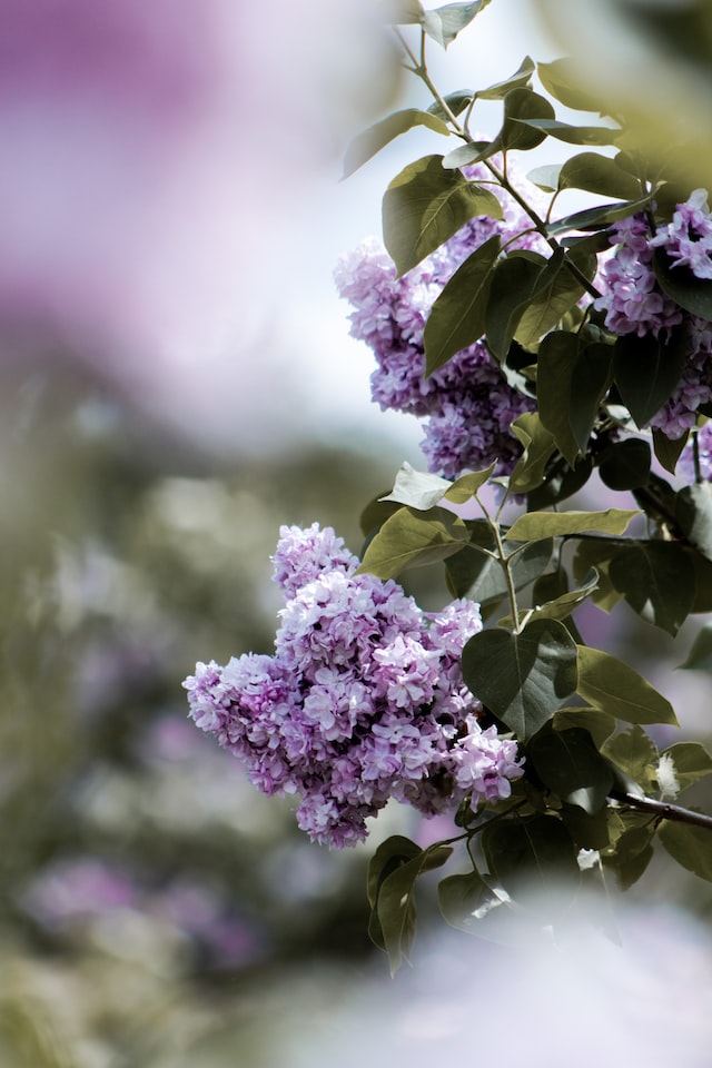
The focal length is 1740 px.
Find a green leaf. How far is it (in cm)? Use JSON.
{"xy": [461, 307], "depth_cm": 84.7}
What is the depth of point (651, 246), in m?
0.811
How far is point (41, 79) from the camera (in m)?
0.385
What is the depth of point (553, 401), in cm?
84.0
